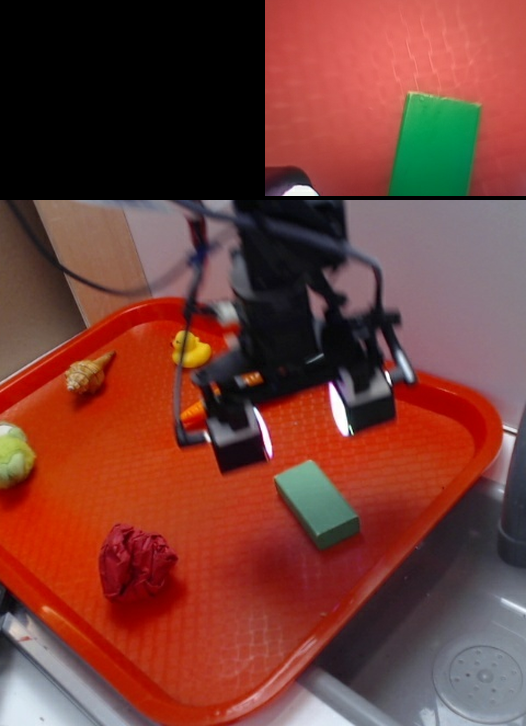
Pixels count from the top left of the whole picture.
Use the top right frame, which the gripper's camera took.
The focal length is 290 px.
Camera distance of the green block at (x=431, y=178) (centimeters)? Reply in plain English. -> The green block at (x=431, y=178) appears at a camera distance of 11.3 cm.
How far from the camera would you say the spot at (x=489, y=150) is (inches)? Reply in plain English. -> In this image, the depth of the spot at (x=489, y=150) is roughly 4.9 in.
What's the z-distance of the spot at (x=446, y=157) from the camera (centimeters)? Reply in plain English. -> In this image, the depth of the spot at (x=446, y=157) is roughly 11.3 cm.
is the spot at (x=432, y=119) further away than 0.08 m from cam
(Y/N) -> Y.
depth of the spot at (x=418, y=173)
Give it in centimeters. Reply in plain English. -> The estimated depth of the spot at (x=418, y=173) from the camera is 11.3 cm.
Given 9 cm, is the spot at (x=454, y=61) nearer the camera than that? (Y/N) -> N.
